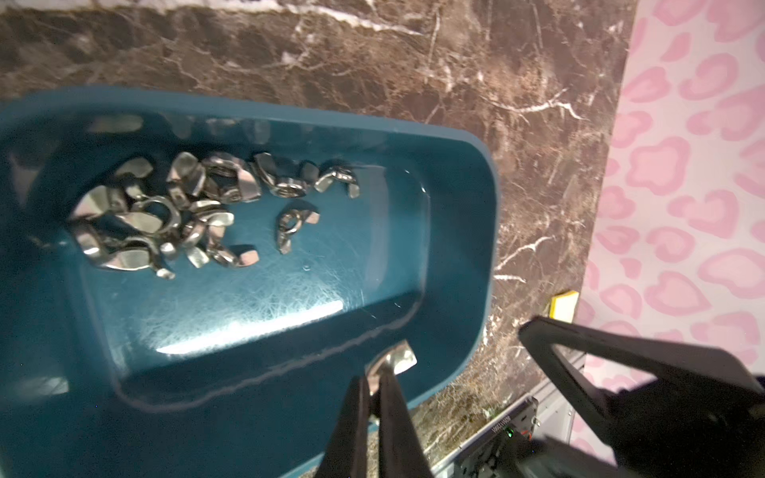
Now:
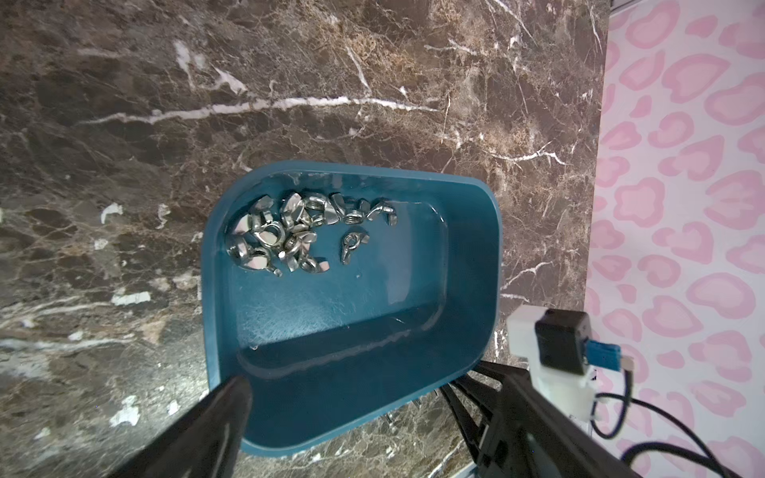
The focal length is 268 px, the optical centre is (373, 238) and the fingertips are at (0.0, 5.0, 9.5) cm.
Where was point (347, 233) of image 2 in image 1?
[284, 210]
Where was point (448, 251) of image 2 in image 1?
[430, 229]
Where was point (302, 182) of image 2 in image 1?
[196, 133]
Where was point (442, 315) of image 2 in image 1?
[422, 307]
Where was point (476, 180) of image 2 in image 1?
[470, 136]
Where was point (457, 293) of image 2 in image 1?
[441, 280]
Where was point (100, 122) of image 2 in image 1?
out of view
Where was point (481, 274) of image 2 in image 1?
[472, 256]
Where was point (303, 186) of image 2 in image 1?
[198, 139]
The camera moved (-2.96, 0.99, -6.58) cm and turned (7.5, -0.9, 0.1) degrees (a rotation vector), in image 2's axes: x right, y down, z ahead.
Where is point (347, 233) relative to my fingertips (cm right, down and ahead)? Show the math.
In image 1: (284, 210)
Lens distortion: small
With the camera's turn undone = (284, 210) rotated by (-7.5, 0.9, -0.1) degrees = (289, 245)
Disparity in x = 289 - 347 = -58 px
Pixels from centre = 289 - 373 = -84 px
Depth = (focal length * move right - pixels from centre * move ahead) / disparity = (268 * (-2.96) - (-84) * (-6.58)) / (-58) = (-793.28 - 552.72) / (-58) = -1346 / (-58) = 23.2 cm
Right of the camera = (x - centre x) * depth / focal length = (347 - 373) * 23.2 / 268 = -2.3 cm
Down from the camera = (y - centre y) * depth / focal length = (233 - 238) * 23.2 / 268 = -0.4 cm
Offset = (right, down, depth) - fingertips = (-2.3, -0.4, 23.2) - (0.0, 5.0, 9.5) = (-2.3, -5.4, 13.7) cm
If I closed now, would that point be between the fingertips? no
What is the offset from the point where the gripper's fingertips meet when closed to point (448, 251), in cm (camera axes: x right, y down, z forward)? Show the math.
In image 1: (430, 229)
Lens distortion: small
With the camera's turn undone = (430, 229) rotated by (-7.5, 0.9, -0.1) degrees = (435, 264)
Disparity in x = 435 - 448 = -13 px
Pixels from centre = 435 - 373 = 62 px
Depth = (focal length * move right - pixels from centre * move ahead) / disparity = (268 * (-2.96) - 62 * (-6.58)) / (-13) = (-793.28 - (-407.96)) / (-13) = -385.32 / (-13) = 29.6 cm
Right of the camera = (x - centre x) * depth / focal length = (448 - 373) * 29.6 / 268 = 8.3 cm
Down from the camera = (y - centre y) * depth / focal length = (251 - 238) * 29.6 / 268 = 1.4 cm
Offset = (right, down, depth) - fingertips = (8.3, 1.4, 29.6) - (0.0, 5.0, 9.5) = (8.3, -3.6, 20.1) cm
If I closed now, would that point be between the fingertips? no
